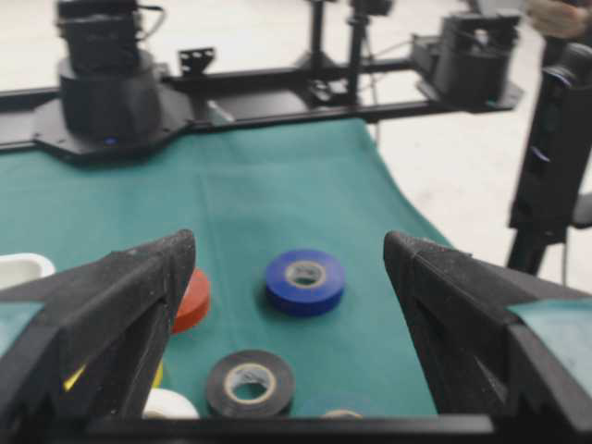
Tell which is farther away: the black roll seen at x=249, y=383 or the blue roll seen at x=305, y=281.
The blue roll.
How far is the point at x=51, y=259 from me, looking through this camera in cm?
58.7 centimeters.
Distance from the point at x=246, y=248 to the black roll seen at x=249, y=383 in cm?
17.4 centimeters.
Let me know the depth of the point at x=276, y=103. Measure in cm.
89.8 centimeters.
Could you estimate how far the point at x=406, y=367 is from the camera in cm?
48.5 centimeters.
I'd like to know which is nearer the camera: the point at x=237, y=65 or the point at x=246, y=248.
The point at x=246, y=248.
